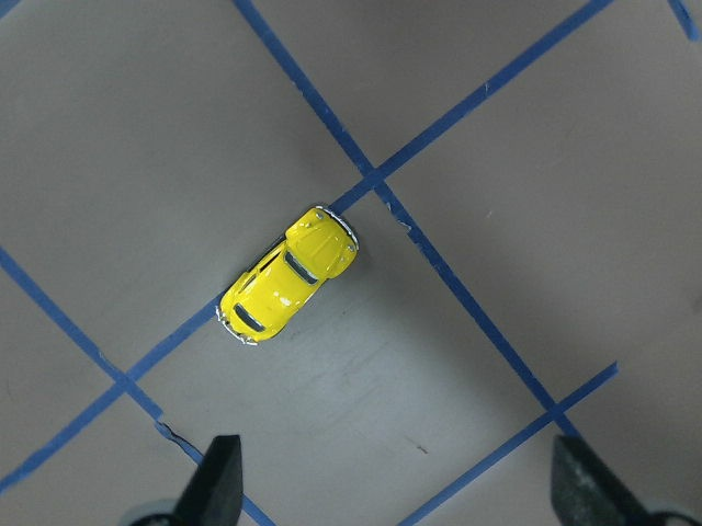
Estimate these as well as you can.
From where this photo was taken, how far away is the spot at [586, 54]? Give it in centimeters.
Answer: 35.8
How far is the spot at [522, 509] away from the spot at [540, 124]? Give it in centimeters.
Answer: 31.5
Which is the more distant of the spot at [522, 509] and the spot at [262, 152]?
Answer: spot at [522, 509]
Roughly how far is the spot at [206, 183] from the spot at [3, 197] in the actual scene? Give it in centimeters.
Answer: 14.1
Where along the depth axis is the spot at [206, 183], counting from the camera? Give it in centimeters.
Answer: 36.1
